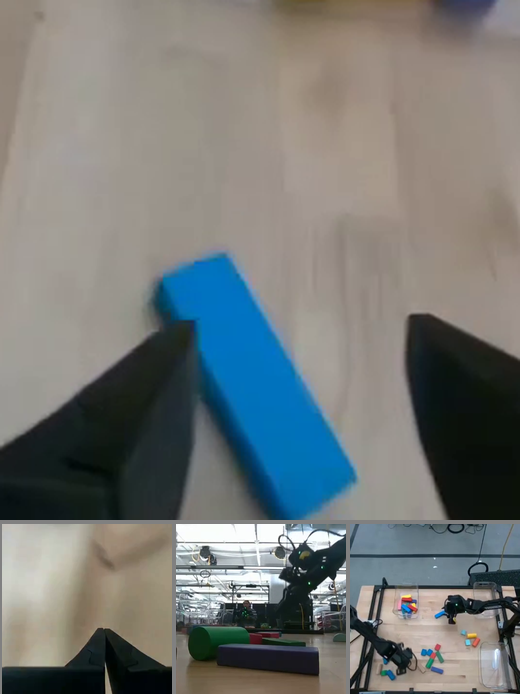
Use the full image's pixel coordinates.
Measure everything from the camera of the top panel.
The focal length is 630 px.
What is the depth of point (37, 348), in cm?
17.7
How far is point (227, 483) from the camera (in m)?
0.173
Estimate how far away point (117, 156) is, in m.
0.212
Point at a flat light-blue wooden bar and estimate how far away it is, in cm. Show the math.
Position in the image: (253, 388)
Opposite edges: (188, 262), (317, 508)
Apparent size = √((317 - 188)² + (508 - 262)²) = 278 px
Real size ≈ 7.7 cm
Distance from the camera = focal length × real size / apparent size = 630 × 7.7 / 278 = 17.4 cm
